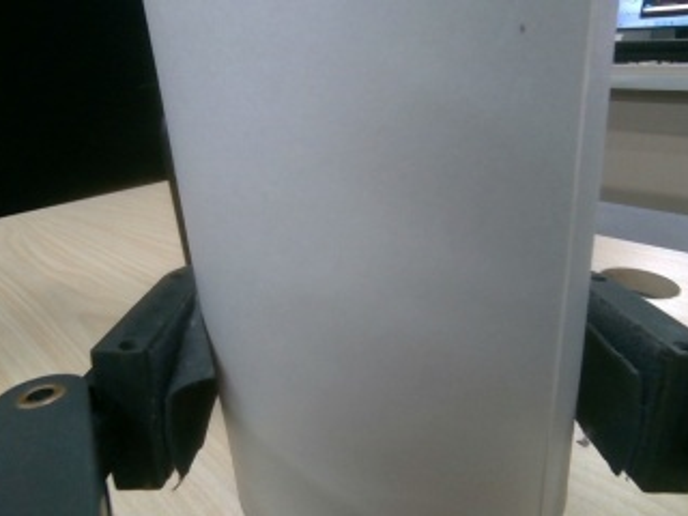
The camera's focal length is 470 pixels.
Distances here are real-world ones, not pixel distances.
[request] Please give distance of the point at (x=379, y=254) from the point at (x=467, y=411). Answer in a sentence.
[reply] In the real scene, the point at (x=379, y=254) and the point at (x=467, y=411) are separated by 2cm, point to point.
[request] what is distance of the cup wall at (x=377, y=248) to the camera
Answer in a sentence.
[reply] Looking through the camera, the cup wall at (x=377, y=248) is about 5cm away.
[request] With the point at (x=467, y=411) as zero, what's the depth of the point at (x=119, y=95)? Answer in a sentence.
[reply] The distance from the camera to the point at (x=119, y=95) exceeds that to the point at (x=467, y=411) by 121cm.
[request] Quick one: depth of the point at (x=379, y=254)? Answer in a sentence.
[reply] The z-distance from the camera to the point at (x=379, y=254) is 5cm.
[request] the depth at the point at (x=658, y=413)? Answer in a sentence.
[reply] Relative to the camera, the point at (x=658, y=413) sits at a depth of 6cm.
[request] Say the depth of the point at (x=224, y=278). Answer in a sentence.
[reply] In this image, the depth of the point at (x=224, y=278) is roughly 6cm.
